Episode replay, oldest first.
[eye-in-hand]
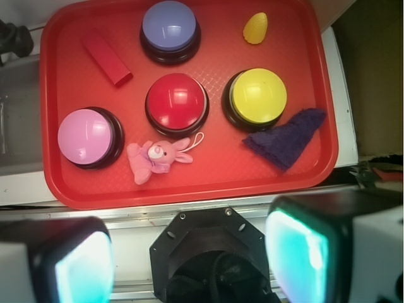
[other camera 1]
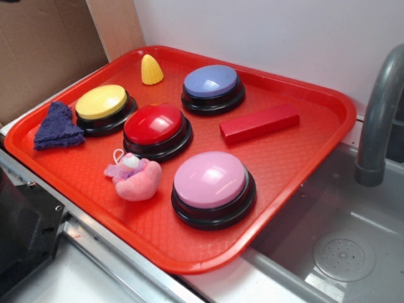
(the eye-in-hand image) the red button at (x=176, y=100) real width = 8.0 centimeters
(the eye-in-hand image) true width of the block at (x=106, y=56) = 2.9 centimeters
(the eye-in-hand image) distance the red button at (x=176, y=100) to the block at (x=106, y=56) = 12.4 centimeters
